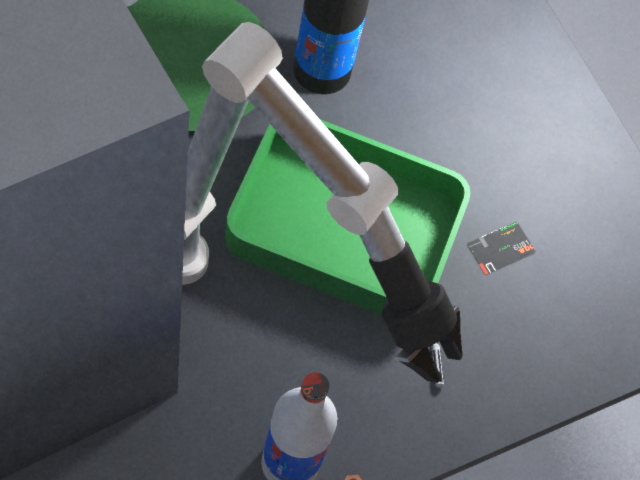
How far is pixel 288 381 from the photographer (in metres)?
1.74

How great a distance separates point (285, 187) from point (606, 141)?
49.6cm

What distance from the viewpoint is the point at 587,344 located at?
5.957 feet

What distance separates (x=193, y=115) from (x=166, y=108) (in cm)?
81.9

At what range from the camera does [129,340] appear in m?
1.46

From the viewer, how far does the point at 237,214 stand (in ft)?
5.96

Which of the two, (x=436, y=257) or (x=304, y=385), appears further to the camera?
(x=436, y=257)

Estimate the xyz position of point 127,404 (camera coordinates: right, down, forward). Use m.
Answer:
(-0.244, 0.208, 1.651)

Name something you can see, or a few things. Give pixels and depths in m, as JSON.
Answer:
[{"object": "card", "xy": [501, 248], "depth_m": 1.865}, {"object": "bin", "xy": [313, 244], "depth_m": 1.832}]

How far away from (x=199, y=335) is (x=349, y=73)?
462mm

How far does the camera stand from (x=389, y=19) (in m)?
2.02

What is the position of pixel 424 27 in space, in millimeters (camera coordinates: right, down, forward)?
(162, -329, 2018)

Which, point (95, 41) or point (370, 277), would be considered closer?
point (95, 41)

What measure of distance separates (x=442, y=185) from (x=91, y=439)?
1.993ft

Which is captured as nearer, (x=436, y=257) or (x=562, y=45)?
(x=436, y=257)

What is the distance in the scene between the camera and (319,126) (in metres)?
1.34

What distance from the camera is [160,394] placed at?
168.7cm

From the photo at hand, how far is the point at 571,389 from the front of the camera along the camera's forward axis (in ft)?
5.85
